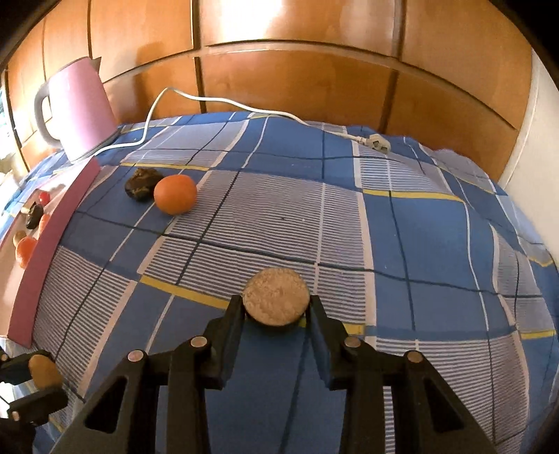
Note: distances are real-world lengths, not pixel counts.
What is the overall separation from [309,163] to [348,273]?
15.3 cm

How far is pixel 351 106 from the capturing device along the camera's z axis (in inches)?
13.01

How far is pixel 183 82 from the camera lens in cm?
33.7

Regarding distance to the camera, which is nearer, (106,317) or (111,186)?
(106,317)

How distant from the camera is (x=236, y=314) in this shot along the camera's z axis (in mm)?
99

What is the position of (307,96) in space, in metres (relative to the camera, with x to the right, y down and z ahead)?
(0.061, -0.280, 0.335)

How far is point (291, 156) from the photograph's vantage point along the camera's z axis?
25.4cm

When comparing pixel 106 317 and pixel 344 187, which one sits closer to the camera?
pixel 106 317

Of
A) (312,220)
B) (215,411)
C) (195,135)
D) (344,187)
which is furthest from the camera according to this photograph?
(195,135)

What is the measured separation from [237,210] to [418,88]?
1.343 feet

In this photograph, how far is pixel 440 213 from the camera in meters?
0.175

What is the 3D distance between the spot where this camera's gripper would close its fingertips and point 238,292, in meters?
0.026

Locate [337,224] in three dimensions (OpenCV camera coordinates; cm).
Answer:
(5.4, -1.7, 18.1)

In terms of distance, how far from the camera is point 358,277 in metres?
0.145

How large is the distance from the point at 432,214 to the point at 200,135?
34.5 centimetres

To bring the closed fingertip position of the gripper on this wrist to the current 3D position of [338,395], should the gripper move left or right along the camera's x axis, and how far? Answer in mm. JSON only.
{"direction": "right", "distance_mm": 33}

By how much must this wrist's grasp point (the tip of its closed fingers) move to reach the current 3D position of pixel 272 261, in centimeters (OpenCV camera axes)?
(-0.3, -2.4, 2.5)

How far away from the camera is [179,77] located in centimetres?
32.7

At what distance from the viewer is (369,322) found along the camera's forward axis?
0.122m

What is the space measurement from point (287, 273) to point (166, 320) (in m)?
0.083

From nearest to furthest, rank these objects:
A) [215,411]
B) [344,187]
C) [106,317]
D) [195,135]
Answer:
[215,411] → [106,317] → [344,187] → [195,135]

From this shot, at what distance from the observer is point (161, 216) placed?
0.602 ft

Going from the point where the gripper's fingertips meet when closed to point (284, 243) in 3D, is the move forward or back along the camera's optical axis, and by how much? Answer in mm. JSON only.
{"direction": "forward", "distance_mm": 36}

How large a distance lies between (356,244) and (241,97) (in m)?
0.377

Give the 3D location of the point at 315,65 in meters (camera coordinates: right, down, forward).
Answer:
(0.073, -0.322, 0.284)

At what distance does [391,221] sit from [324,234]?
0.242 ft

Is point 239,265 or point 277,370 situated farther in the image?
point 239,265
